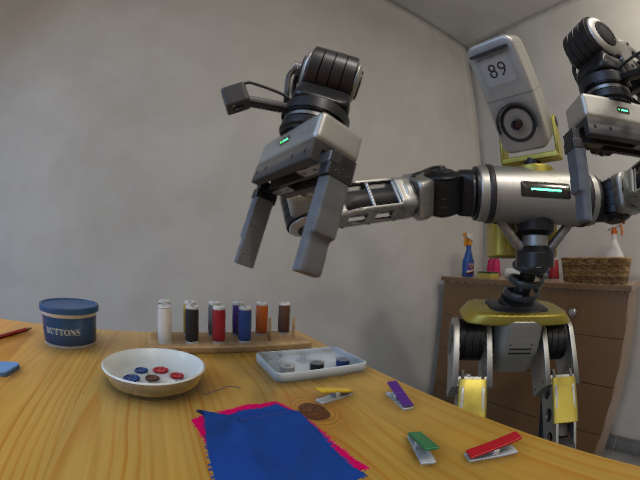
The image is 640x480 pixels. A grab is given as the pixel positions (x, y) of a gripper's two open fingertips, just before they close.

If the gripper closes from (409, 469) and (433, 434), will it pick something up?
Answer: No

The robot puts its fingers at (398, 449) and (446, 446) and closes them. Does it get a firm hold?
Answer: Yes

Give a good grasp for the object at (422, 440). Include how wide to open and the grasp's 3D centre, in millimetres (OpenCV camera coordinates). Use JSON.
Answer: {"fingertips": [[400, 448], [440, 444]], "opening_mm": 33, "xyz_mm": [79, 163, 204]}

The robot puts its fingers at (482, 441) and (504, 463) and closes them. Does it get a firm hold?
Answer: Yes

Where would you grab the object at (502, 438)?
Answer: [[484, 441], [501, 462]]

